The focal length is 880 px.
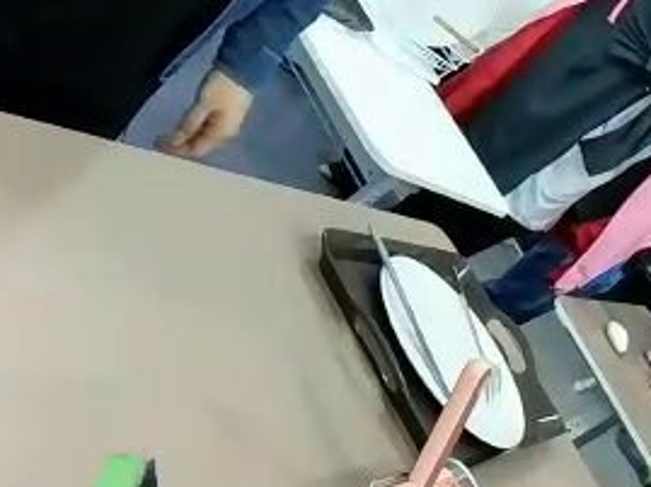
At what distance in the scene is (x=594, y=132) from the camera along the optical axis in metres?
1.985

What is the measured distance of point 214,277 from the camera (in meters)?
0.726

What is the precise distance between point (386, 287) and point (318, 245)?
8.4 centimetres

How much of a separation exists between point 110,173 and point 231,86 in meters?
0.218

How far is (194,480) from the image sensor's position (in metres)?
0.555

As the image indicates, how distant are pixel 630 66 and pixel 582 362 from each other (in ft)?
2.395

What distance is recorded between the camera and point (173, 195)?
2.474ft

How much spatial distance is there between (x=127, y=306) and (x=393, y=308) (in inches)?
14.38

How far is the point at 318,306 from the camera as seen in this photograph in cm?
83.6

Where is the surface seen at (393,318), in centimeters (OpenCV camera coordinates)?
(6.9, 7.7, 89.7)

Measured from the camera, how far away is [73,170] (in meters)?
0.656

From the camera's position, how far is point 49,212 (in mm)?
606

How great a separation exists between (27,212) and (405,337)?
43.8 centimetres

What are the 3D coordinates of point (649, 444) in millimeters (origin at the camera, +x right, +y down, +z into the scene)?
(771, 486, 1973)

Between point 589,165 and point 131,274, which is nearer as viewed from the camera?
point 131,274

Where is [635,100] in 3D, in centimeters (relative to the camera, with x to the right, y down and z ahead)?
(71.4, -33.1, 193.0)

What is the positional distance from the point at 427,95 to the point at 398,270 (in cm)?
91.2

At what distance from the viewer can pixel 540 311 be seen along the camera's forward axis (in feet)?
7.307

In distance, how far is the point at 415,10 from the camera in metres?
2.149
